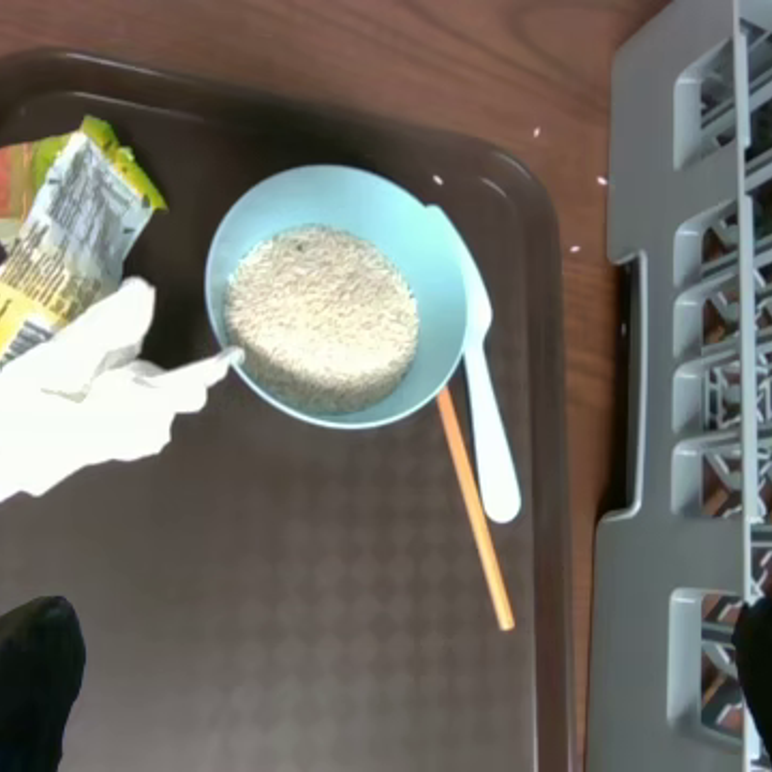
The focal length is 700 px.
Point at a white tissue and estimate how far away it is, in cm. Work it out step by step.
Position in the image: (82, 410)
Endpoints: (29, 352), (135, 458)
Size in pixels = √((135 - 29)² + (458 - 352)²) = 150 px
Actual size ≈ 5.8 cm
Depth = focal length · actual size / size in pixels = 700 · 5.8 / 150 = 27.1 cm
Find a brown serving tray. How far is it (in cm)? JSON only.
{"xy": [260, 556], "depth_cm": 31.6}
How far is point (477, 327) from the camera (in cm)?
37.2
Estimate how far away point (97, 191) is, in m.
0.29
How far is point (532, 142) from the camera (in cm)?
42.3
